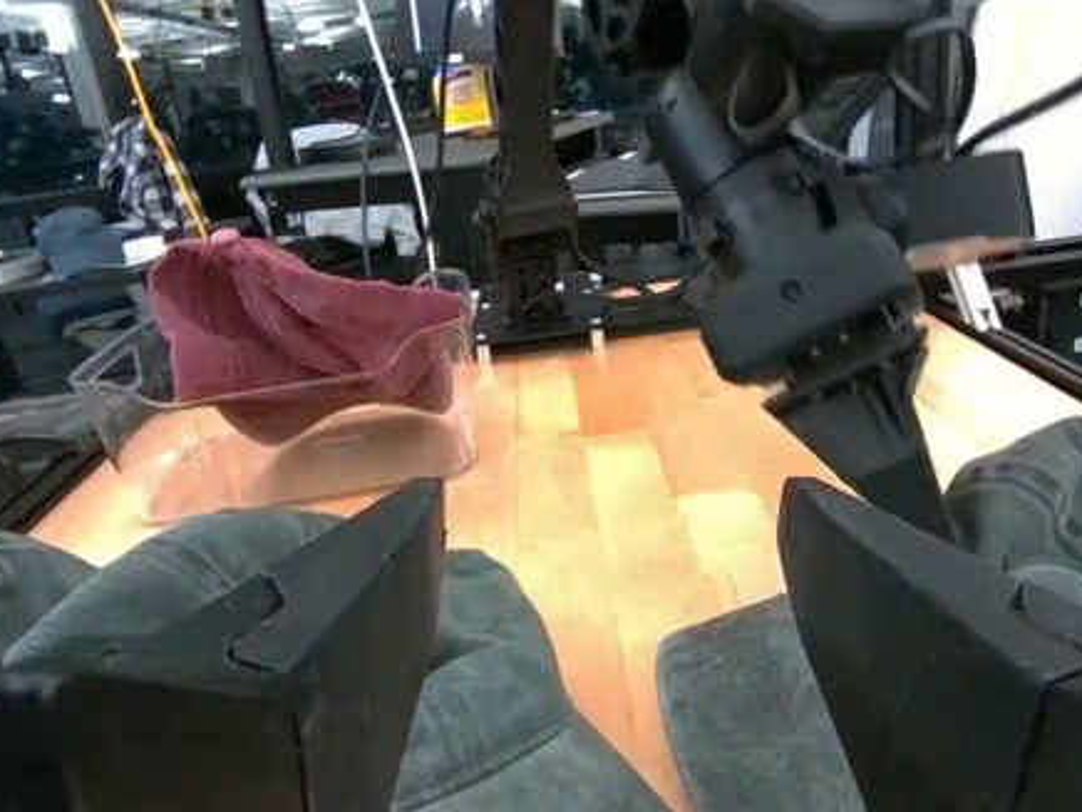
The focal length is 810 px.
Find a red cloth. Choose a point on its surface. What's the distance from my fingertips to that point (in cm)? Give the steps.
Where the fingertips would meet: at (620, 514), depth ≈ 11.0 cm
Red cloth: at (271, 326), depth ≈ 51.1 cm
Forward = object depth - fingertip depth = 51.1 - 11.0 = 40.1 cm
Right of the fingertips ≈ -18.5 cm
Down from the fingertips ≈ -4.9 cm
Straight-line distance = sqrt(forward^2 + right^2 + down^2) = sqrt(40.1^2 + (-18.5)^2 + (-4.9)^2) = 44.4 cm
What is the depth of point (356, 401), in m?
0.527
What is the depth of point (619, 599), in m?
0.405
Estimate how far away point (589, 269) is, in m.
0.937
